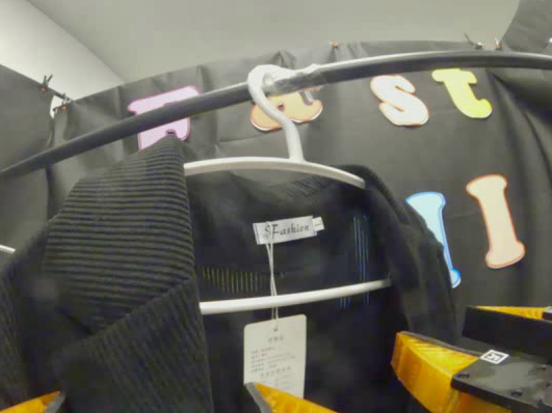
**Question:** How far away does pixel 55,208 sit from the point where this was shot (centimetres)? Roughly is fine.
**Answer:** 96 cm

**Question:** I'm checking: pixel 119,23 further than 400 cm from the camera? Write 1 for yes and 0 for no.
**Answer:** 0

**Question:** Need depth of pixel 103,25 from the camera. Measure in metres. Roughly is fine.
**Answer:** 1.93 m

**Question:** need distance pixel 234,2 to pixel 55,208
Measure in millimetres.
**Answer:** 2022 mm

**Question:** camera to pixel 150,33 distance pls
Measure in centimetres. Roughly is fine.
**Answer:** 213 cm

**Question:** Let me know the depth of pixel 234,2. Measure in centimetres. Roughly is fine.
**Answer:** 197 cm

